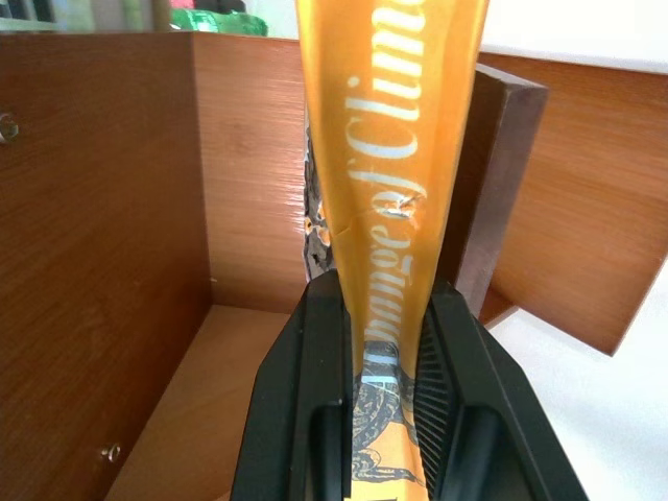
Question: In this image, is the spot at (340, 297) over 4 cm away from the camera? Answer yes or no.
Answer: yes

Question: In this image, is the spot at (443, 346) over 10 cm away from the camera? Answer yes or no.
Answer: no

Question: In this image, is the spot at (199, 90) over 50 cm away from the camera? Answer yes or no.
Answer: no

Question: In this image, is the spot at (433, 442) over 10 cm away from the camera? Answer yes or no.
Answer: no

Question: In this image, is the spot at (605, 249) over 10 cm away from the camera? Answer yes or no.
Answer: yes

Question: In this image, is the spot at (165, 445) over 40 cm away from the camera? Answer yes or no.
Answer: no

Question: What's the distance between the spot at (165, 445) and the spot at (433, 442)? (Unit: cm)
Answer: 18.5 cm

